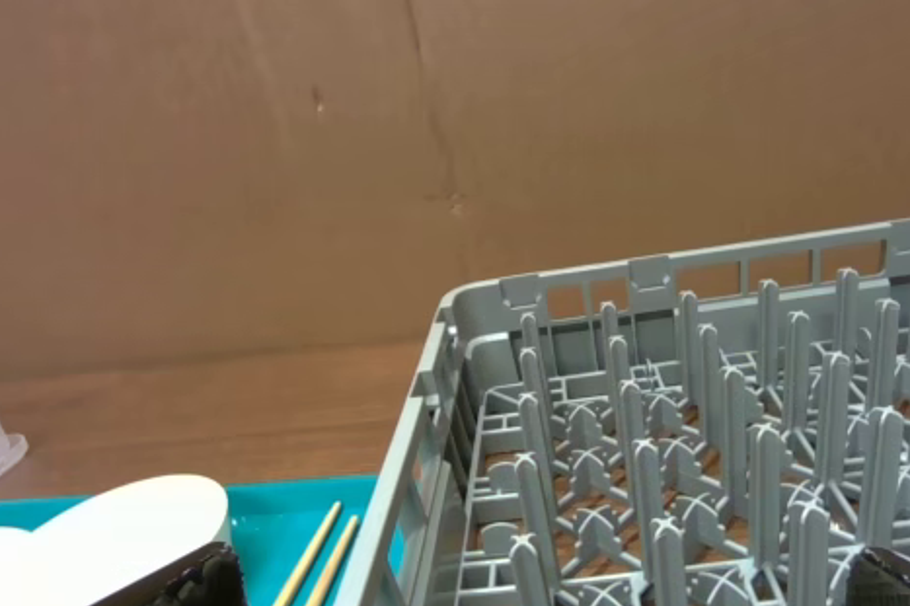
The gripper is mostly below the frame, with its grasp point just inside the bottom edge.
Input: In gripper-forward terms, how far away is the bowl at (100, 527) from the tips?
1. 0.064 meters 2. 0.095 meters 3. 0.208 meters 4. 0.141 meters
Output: 3.
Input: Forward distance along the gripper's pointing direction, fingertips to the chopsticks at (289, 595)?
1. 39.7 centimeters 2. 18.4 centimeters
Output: 2.
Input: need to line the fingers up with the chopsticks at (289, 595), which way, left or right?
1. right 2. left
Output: 2.
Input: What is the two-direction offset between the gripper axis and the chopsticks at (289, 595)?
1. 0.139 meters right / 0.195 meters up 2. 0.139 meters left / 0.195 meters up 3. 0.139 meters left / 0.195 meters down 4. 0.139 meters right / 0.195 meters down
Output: 3.
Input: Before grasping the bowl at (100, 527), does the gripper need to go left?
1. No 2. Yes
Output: 2.
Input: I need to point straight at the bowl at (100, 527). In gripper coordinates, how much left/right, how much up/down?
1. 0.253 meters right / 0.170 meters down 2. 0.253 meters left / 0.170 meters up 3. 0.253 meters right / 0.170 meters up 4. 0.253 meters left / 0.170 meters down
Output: 4.
